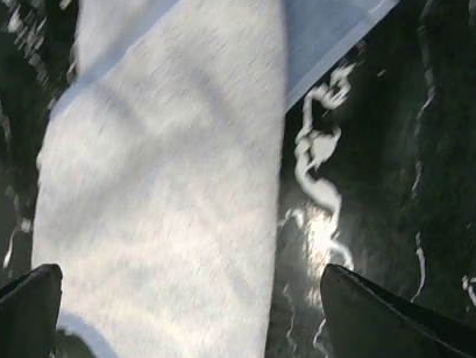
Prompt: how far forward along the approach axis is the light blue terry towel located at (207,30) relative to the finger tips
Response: 14.9 cm

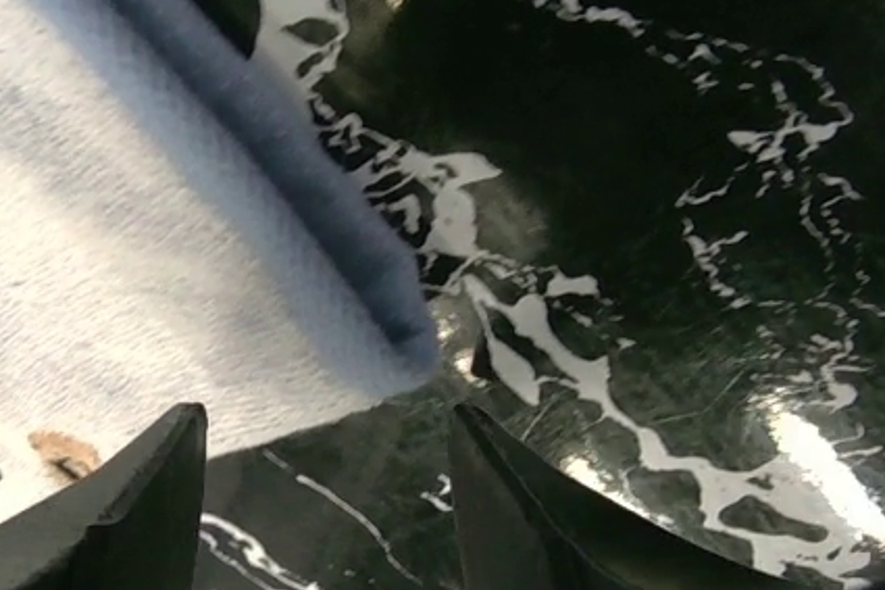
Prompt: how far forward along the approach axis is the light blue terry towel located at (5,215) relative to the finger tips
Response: 3.5 cm

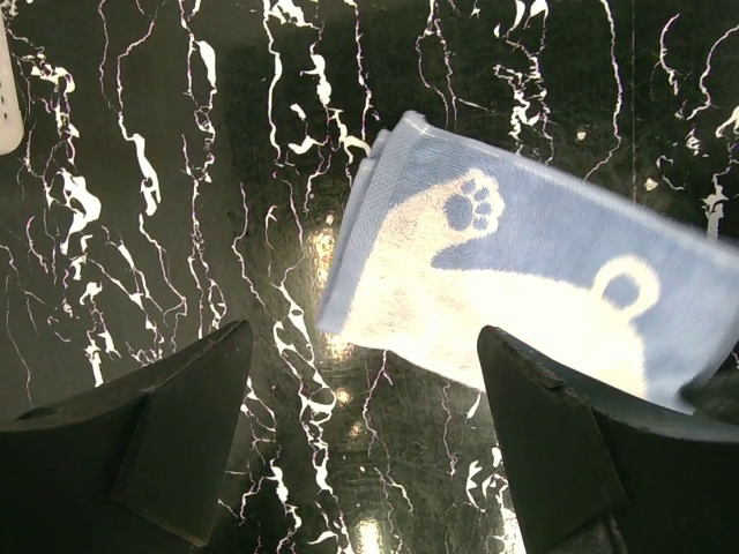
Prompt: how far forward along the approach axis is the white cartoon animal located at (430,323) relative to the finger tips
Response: 7.4 cm

